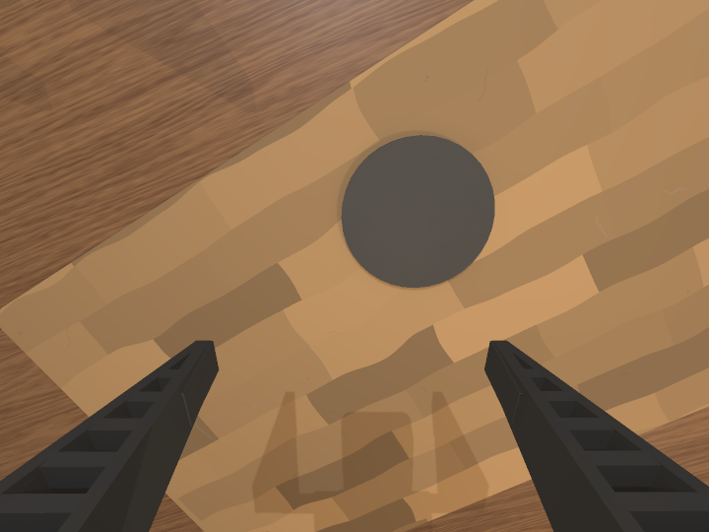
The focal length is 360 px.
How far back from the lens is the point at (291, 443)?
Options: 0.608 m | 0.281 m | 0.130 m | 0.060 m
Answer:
0.281 m
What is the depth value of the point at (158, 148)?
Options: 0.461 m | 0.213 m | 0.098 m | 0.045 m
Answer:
0.213 m
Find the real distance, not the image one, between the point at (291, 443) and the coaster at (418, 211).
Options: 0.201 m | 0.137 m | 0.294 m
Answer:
0.201 m
